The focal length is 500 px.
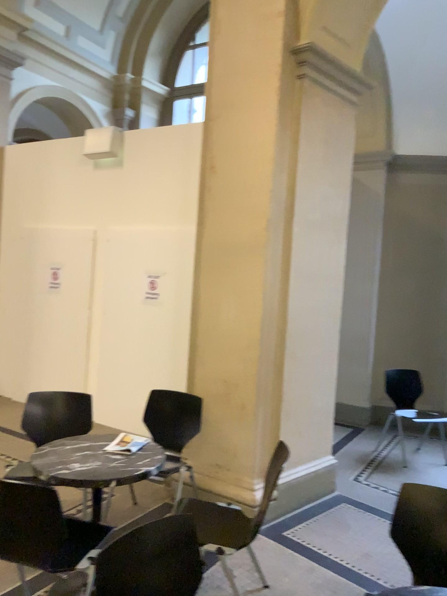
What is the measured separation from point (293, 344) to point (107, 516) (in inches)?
66.9

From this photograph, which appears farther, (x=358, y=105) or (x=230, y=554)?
(x=358, y=105)

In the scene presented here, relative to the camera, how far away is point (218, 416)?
351 cm

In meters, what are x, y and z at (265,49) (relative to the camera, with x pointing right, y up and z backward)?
(0.27, 1.64, -3.31)

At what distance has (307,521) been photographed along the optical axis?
3.35 meters

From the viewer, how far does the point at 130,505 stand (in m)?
3.38

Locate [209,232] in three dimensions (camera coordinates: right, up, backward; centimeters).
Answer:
(-11, 45, -355)

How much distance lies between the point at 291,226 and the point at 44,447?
6.79 feet

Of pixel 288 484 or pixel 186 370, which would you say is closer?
pixel 288 484

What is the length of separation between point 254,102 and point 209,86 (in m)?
0.50

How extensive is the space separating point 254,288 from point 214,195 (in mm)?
738

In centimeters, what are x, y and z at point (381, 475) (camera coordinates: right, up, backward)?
(135, -153, -428)

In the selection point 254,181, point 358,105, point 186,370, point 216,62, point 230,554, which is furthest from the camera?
point 186,370

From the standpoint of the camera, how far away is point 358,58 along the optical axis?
3.78 meters

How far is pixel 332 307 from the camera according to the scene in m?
3.78

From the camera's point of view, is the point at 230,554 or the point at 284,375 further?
the point at 284,375

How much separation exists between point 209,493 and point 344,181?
8.16 feet

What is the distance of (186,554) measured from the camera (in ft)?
5.43

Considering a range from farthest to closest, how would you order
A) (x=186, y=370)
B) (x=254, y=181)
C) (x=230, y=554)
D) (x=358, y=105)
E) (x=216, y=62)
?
(x=186, y=370)
(x=358, y=105)
(x=216, y=62)
(x=254, y=181)
(x=230, y=554)

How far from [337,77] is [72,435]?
3062 millimetres

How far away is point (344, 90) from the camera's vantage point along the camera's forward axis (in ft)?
12.0

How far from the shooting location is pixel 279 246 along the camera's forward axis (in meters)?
3.38

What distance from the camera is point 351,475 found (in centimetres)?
424
